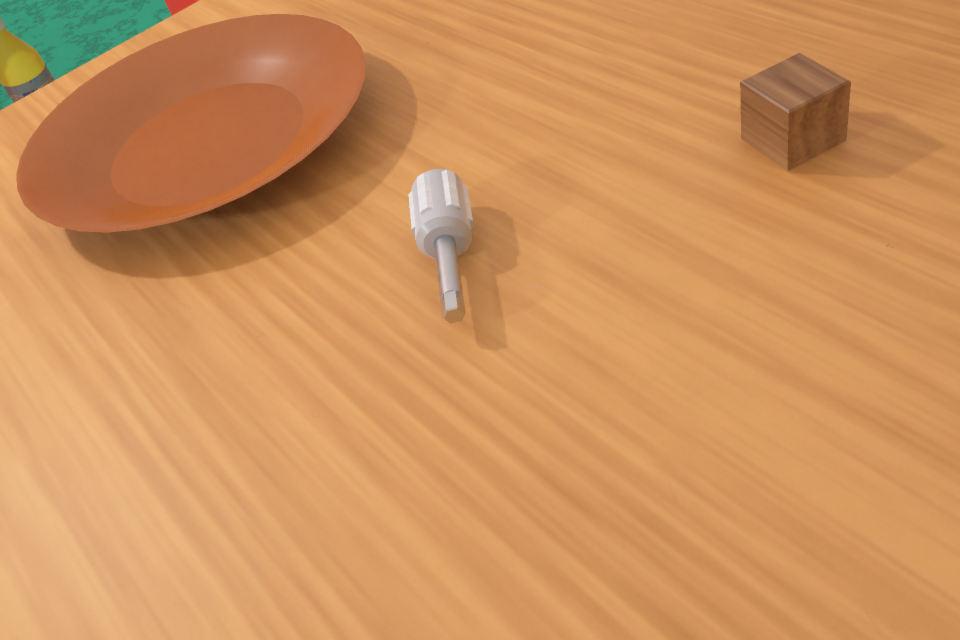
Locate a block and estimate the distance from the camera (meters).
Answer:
(794,110), 0.379 meters

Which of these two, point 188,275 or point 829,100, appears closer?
point 829,100

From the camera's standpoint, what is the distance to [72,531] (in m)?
0.349

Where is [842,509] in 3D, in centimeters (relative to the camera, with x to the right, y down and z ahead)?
(11.3, 5.9, 28.8)

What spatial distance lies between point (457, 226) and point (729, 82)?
16.5cm

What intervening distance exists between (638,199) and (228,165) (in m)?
0.223

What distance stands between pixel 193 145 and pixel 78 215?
3.11 inches

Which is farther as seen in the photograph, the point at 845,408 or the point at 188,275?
the point at 188,275

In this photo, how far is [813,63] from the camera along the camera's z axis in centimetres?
39.7

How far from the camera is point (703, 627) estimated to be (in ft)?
0.894

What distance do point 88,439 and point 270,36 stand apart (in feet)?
0.929

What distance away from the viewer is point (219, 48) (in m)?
0.564

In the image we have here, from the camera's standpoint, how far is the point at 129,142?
1.749ft

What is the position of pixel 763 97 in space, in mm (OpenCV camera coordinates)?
(119, -94, 390)

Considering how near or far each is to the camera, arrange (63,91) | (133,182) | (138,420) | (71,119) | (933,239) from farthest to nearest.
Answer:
(63,91) > (71,119) > (133,182) > (138,420) > (933,239)

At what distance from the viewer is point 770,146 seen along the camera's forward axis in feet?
1.320

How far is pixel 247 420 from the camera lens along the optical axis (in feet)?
1.210

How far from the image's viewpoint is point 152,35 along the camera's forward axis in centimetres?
63.5
